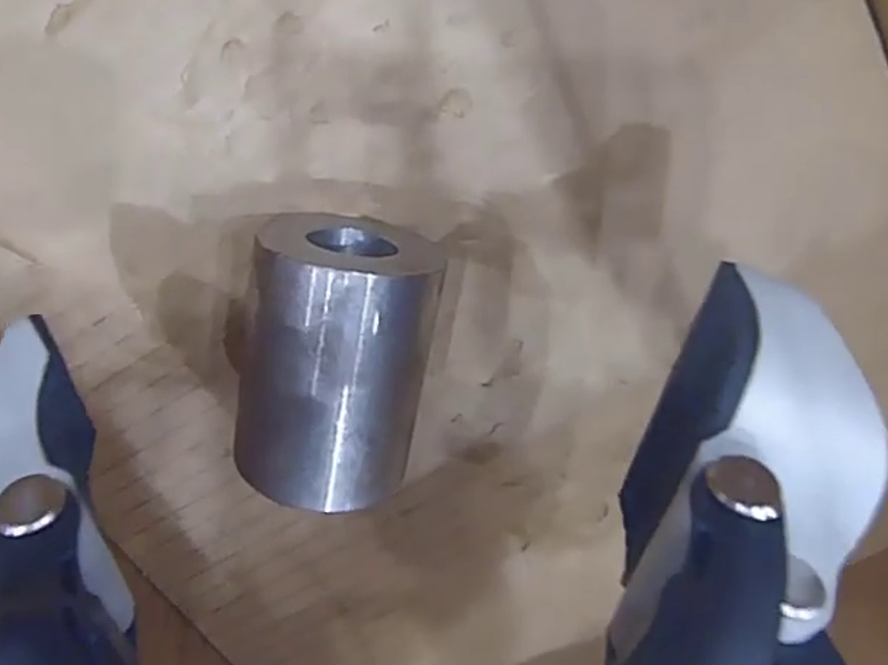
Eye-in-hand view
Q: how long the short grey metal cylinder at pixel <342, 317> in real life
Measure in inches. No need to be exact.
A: 2 inches
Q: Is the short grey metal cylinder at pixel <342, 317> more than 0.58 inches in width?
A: yes
